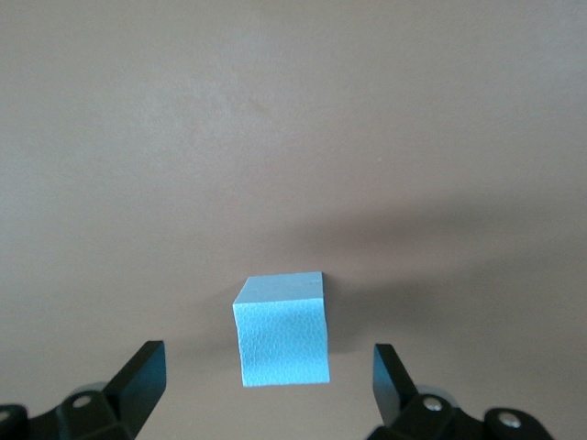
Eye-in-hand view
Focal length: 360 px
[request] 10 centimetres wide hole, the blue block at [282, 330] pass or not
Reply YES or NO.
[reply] YES
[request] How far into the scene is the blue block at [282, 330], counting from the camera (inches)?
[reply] About 8.8 inches
